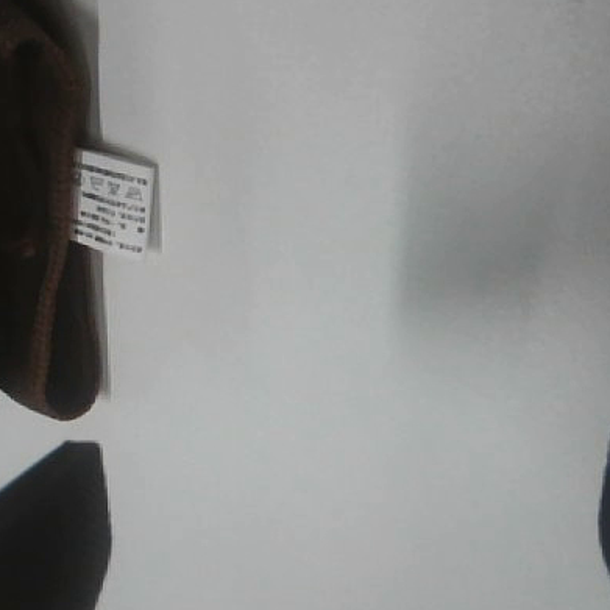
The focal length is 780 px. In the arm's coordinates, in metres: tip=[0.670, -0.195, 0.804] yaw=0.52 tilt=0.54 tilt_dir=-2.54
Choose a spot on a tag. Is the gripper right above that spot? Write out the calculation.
Tag: pixel (113, 202)
Spot straight below the gripper: (472, 350)
Offset right in the picture ≈ -0.100 m
Offset up in the picture ≈ 0.016 m
Picture right, in the arm's axes = (cos(yaw), sin(yaw)) = (cos(0.52), sin(0.52)) = (0.868, 0.497)
Picture up, in the arm's axes = (-sin(yaw), cos(yaw)) = (-0.497, 0.868)
Move = offset right × picture right + offset up × picture up = -0.100 × (0.868, 0.497) + 0.016 × (-0.497, 0.868) = (-0.095, -0.036) m
Goal = tip + move = (0.670, -0.195) + (-0.095, -0.036) = (0.575, -0.231) m
Length of the move = √((-0.095)² + (-0.036)²) = 0.102 m
Lined up (within 0.02 m)? 0.102 ≥ 0.02, so no
